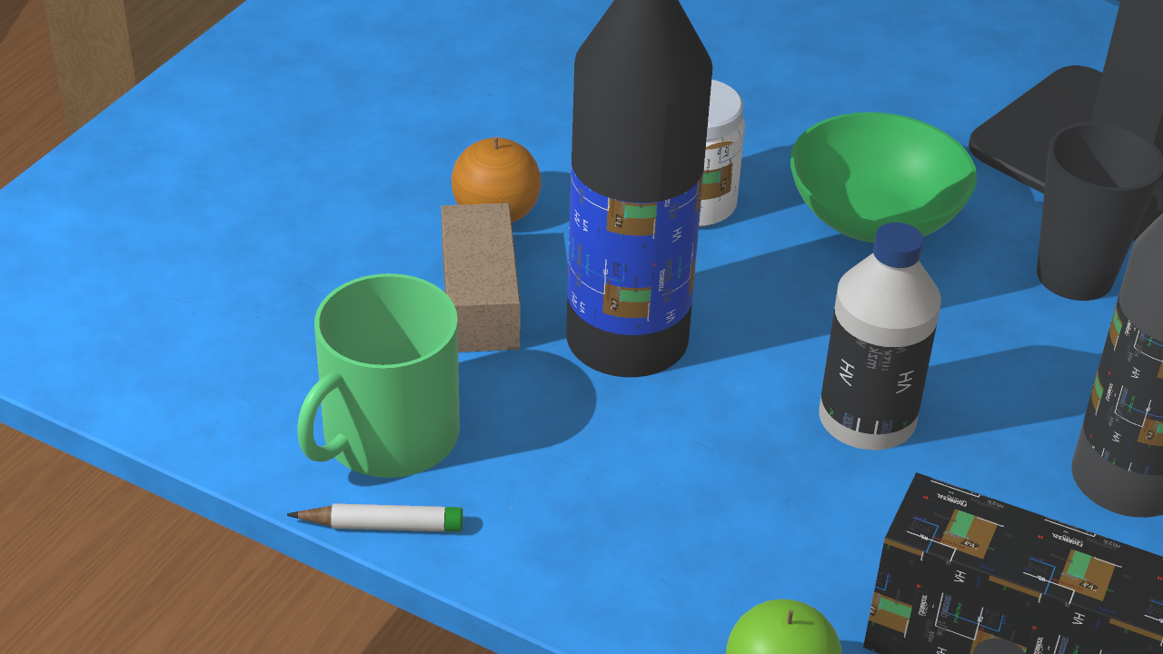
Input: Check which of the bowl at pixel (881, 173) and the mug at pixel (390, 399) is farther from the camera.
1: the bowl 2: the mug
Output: 1
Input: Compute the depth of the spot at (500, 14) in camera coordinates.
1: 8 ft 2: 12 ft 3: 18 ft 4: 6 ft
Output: 4
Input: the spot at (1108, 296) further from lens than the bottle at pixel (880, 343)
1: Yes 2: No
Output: 1
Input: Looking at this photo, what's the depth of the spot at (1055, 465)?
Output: 4 ft
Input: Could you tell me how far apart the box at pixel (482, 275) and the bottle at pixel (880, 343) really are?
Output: 1 ft
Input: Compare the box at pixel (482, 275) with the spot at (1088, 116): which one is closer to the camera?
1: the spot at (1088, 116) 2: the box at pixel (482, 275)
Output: 2
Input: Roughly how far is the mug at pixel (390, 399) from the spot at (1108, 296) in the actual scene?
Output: 2 ft
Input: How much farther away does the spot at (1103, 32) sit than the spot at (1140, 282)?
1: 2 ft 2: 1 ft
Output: 1
